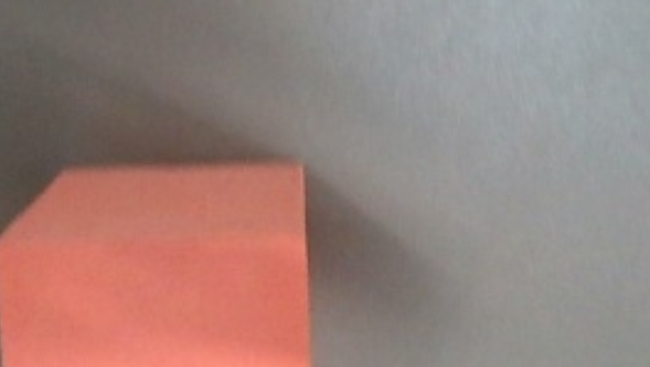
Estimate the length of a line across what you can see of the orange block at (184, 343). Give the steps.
Real size ≈ 6.0 cm
Edges: (3, 348), (308, 340)
Apparent size = sqrt((308 - 3)^2 + (348 - 340)^2) = 305 px
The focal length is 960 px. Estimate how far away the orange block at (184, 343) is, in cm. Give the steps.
Depth = focal length * real size / apparent size = 960 * 6.0 / 305 = 18.9 cm
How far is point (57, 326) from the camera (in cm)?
18.5
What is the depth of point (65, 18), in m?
0.23
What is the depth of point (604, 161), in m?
0.24
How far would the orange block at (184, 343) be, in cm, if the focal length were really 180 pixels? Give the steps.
Depth = focal length * real size / apparent size = 180 * 6.0 / 305 = 3.5 cm
